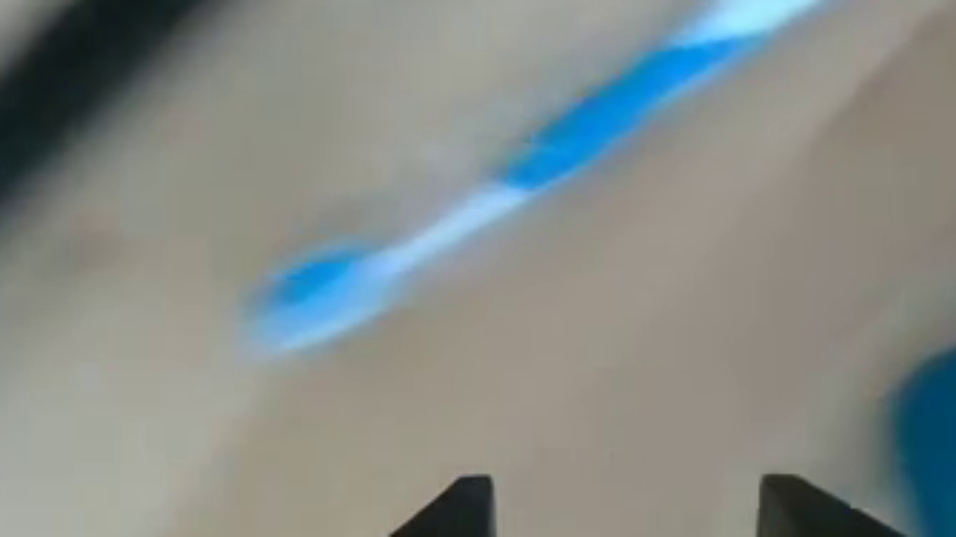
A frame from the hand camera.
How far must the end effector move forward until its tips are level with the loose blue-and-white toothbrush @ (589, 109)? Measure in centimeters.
11.7

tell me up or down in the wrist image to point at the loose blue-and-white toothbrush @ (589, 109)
up

